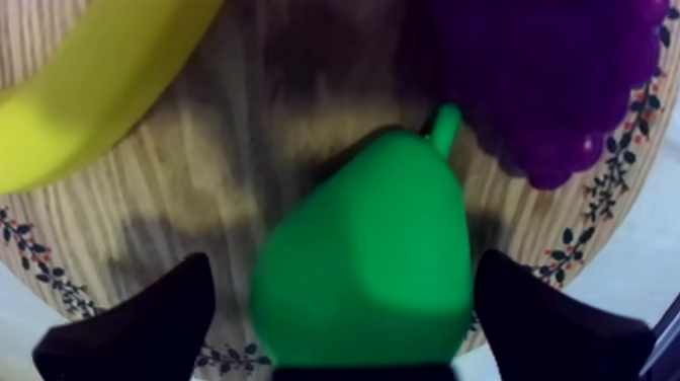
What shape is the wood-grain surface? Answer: Round
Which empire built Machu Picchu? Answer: The Inca Empire
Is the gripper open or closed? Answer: Open
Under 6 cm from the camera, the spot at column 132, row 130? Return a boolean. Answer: false
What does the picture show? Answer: A gripper is positioned around a green toy pear on a round wood-grain surface, with a yellow banana and purple grapes nearby.
